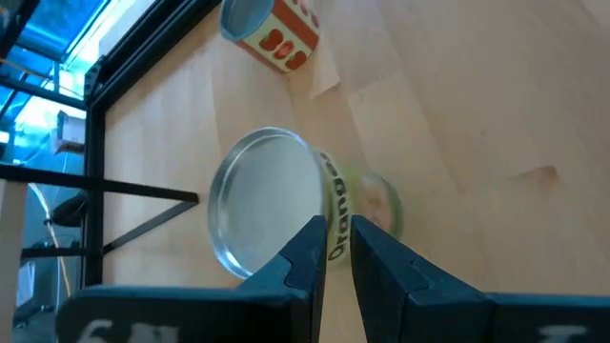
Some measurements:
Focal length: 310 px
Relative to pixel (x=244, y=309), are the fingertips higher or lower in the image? higher
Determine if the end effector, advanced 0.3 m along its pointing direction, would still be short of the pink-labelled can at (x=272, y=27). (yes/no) no
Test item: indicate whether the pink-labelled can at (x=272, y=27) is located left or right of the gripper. left
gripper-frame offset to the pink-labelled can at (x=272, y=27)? left: 0.038 m, up: 0.081 m and forward: 0.161 m
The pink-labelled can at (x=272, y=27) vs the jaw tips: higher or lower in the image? higher
